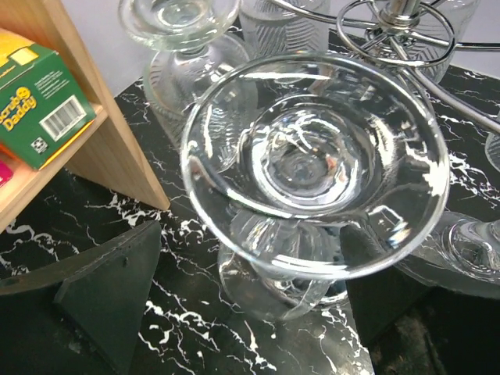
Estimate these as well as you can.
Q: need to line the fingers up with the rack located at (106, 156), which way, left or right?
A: left
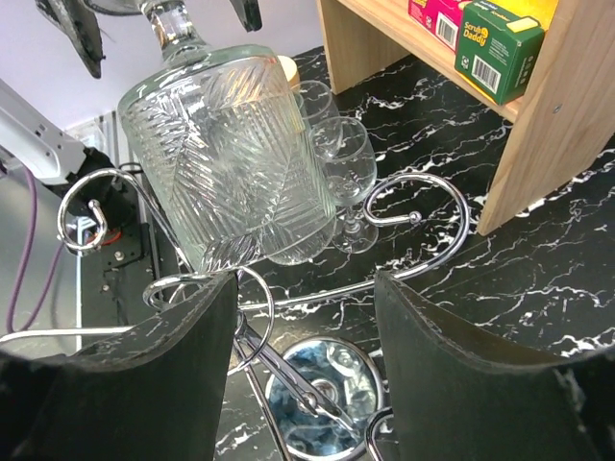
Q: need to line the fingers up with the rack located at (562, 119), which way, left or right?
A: right
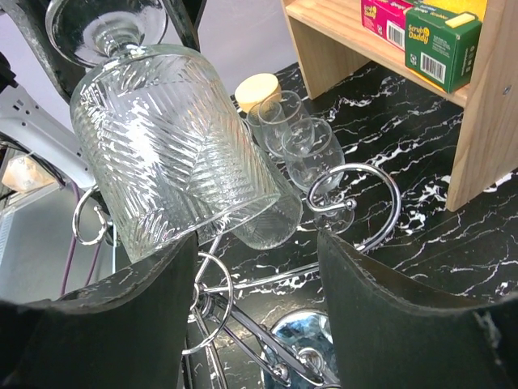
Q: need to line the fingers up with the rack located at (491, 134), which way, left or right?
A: right
